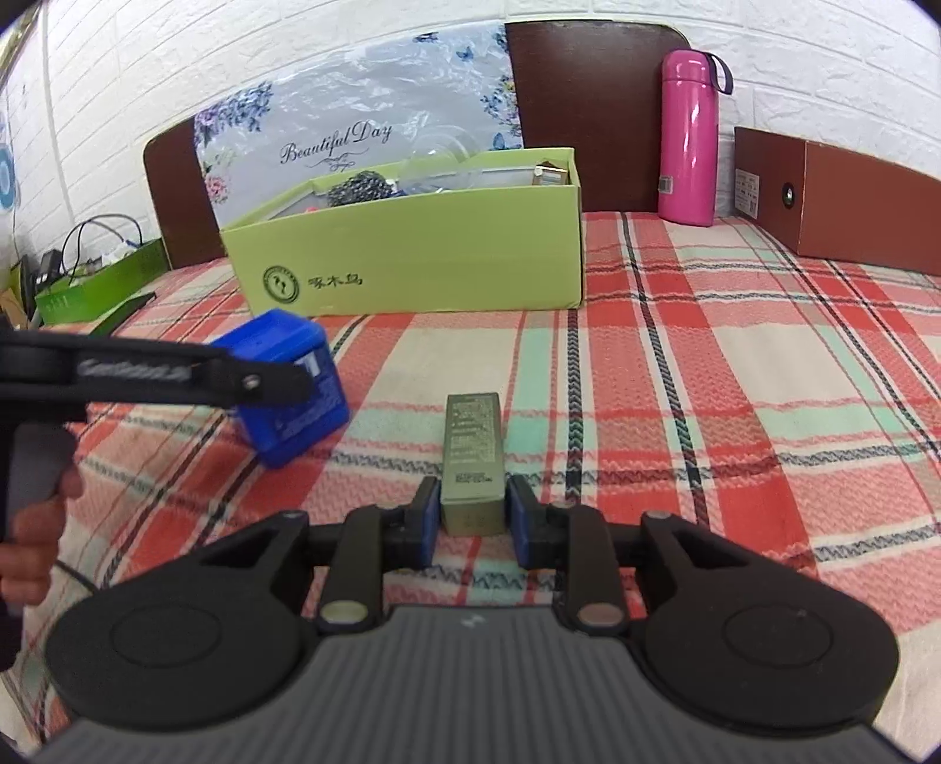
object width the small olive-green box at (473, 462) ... 2.0 cm
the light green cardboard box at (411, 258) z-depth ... 29.0 cm
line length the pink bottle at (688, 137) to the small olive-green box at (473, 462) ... 41.1 cm
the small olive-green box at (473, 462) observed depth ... 14.1 cm
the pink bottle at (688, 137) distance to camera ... 35.5 cm
